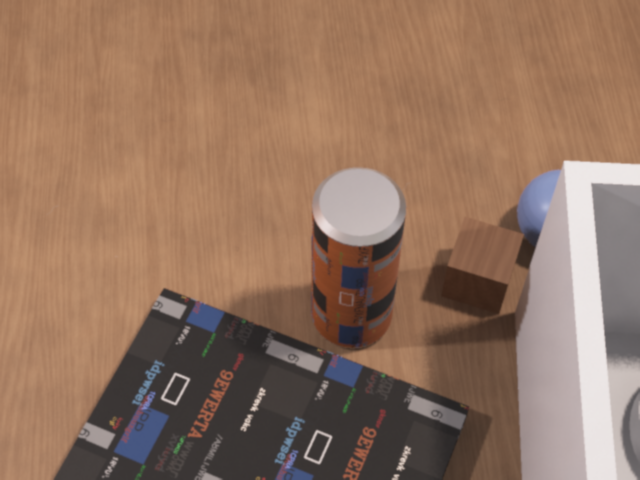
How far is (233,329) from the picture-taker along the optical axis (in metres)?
0.727

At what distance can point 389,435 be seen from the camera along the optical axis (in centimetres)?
69.0

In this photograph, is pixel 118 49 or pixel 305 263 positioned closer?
pixel 305 263

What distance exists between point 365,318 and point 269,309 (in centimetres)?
8.0

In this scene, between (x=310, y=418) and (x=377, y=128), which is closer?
(x=310, y=418)

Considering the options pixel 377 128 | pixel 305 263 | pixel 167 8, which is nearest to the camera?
pixel 305 263

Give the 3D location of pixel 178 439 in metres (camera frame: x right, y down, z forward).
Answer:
(-0.085, 0.120, 0.687)

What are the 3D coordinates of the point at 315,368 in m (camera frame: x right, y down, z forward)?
(-0.003, 0.080, 0.713)

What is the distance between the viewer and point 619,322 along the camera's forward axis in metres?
0.731

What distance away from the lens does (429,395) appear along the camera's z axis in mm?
704

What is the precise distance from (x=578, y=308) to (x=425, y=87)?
0.331 meters

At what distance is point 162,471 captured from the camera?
0.677 m

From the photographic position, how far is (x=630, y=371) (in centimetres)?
72.9

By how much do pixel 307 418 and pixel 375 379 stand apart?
50 mm

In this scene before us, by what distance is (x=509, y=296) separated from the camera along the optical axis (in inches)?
29.94

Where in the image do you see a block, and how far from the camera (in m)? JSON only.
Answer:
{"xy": [481, 265], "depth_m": 0.727}

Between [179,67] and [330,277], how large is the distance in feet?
0.893

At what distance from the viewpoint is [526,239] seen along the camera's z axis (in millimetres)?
784
